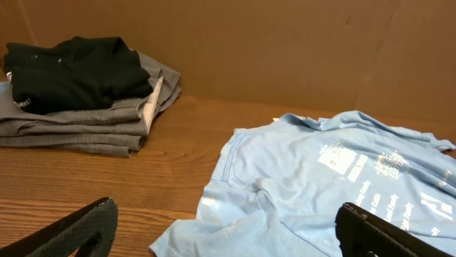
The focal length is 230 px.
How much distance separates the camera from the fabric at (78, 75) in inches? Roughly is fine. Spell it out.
Fifteen inches.
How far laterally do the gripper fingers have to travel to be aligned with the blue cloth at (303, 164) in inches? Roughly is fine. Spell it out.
Right: five inches.
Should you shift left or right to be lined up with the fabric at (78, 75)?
Left.
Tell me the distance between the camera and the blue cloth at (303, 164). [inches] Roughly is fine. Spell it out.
Sixteen inches.
